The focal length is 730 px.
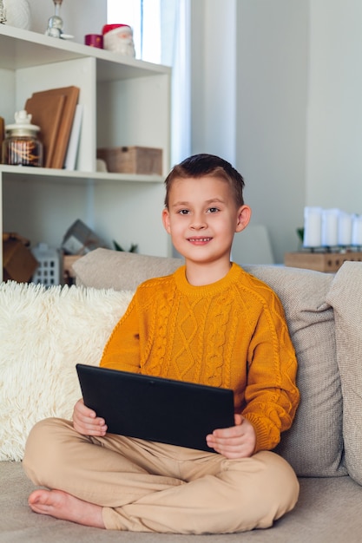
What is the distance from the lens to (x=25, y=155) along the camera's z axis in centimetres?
202

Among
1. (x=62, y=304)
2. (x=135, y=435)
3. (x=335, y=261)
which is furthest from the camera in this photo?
(x=335, y=261)

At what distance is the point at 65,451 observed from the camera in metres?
1.17

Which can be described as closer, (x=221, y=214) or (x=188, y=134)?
(x=221, y=214)

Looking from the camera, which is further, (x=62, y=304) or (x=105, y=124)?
(x=105, y=124)

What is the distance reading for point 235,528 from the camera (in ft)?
3.46

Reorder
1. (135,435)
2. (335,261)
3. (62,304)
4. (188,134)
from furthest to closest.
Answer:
(188,134), (335,261), (62,304), (135,435)

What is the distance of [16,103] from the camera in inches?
92.4

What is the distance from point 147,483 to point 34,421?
367 millimetres

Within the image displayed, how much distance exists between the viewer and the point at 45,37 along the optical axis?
2006 mm

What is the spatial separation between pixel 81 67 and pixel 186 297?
1088mm

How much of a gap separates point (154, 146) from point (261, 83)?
1320 millimetres

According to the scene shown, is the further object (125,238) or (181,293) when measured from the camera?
(125,238)

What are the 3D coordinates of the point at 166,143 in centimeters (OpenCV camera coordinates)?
(-5, -43, 242)

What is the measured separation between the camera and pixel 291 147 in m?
3.86

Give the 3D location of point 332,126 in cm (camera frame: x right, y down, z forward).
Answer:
(82, -79, 394)

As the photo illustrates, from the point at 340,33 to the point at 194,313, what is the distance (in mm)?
3034

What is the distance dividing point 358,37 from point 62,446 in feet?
10.7

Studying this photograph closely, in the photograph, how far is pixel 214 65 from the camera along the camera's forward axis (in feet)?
11.1

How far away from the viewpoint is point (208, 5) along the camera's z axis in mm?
3375

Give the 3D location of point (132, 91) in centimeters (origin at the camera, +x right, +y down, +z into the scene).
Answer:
(-17, -61, 248)

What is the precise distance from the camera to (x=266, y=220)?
3.67m

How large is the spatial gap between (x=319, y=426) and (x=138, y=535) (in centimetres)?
39
